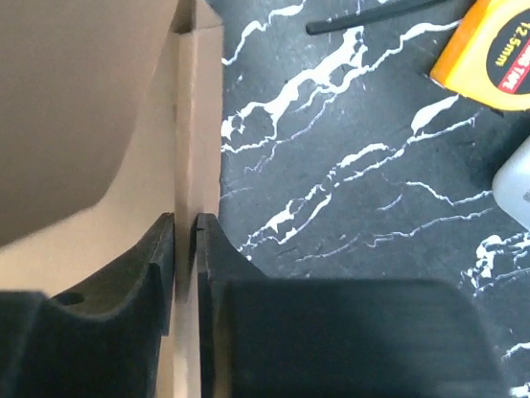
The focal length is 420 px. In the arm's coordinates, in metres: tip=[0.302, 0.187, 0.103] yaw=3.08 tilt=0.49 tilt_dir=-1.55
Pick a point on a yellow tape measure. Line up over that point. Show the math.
Yellow tape measure: at (520, 50)
Where the gripper would land: (184, 221)
Offset right in the picture ≈ 0.148 m
Offset up in the picture ≈ 0.053 m
Picture right, in the arm's axes = (cos(yaw), sin(yaw)) = (cos(3.08), sin(3.08)) = (-0.998, 0.062)
Picture up, in the arm's axes = (-sin(yaw), cos(yaw)) = (-0.062, -0.998)
Move = offset right × picture right + offset up × picture up = 0.148 × (-0.998, 0.062) + 0.053 × (-0.062, -0.998) = (-0.151, -0.044) m
Goal = tip + move = (0.302, 0.187) + (-0.151, -0.044) = (0.151, 0.143) m
Distance to move = √((-0.151)² + (-0.044)²) = 0.157 m
Lined up already (within 0.02 m)? 0.157 ≥ 0.02, so no
